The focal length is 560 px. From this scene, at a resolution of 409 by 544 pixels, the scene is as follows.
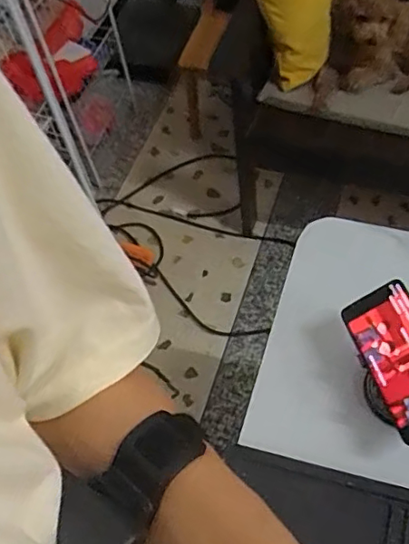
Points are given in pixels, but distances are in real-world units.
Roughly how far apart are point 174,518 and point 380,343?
1.187 feet

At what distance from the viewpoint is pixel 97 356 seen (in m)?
0.33

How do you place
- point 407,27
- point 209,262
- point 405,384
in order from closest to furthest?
point 405,384, point 407,27, point 209,262

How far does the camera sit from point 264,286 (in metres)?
1.54

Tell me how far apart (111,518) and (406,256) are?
0.56 metres

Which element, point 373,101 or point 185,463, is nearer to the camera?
point 185,463

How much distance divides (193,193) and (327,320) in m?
1.15

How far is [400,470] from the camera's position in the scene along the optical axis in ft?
1.86

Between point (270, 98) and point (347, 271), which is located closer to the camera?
point (347, 271)

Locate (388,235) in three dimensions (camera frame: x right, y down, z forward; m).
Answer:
(0.253, -0.050, 0.749)

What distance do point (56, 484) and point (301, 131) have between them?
123.1 cm

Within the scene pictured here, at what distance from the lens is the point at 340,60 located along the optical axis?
125.8cm

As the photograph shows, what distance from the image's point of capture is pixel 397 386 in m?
0.56

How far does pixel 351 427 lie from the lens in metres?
0.62

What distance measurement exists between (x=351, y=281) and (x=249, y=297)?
0.83 meters

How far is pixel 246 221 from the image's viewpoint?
1644 mm

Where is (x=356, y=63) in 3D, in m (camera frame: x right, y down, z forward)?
(0.350, -0.477, 1.261)

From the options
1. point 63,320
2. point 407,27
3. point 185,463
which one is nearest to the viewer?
point 185,463

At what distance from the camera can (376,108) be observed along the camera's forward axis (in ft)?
4.23

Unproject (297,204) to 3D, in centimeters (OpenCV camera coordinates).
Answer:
(28.3, -20.6, 168.1)

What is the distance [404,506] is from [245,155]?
1157 mm

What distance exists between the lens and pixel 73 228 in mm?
284

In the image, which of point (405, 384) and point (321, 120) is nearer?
point (405, 384)
